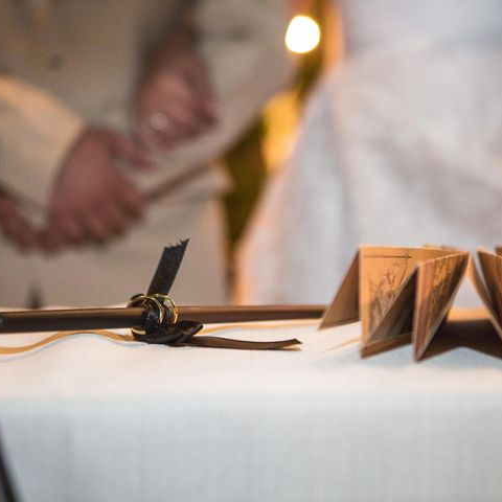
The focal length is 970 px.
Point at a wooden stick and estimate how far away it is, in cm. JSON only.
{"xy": [139, 318], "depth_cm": 56.9}
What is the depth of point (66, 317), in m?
0.556
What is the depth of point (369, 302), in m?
0.552
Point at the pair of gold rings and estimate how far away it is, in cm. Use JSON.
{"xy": [157, 307], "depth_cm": 57.3}
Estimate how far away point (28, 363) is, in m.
0.551
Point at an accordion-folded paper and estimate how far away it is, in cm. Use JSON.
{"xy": [435, 286], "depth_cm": 54.3}
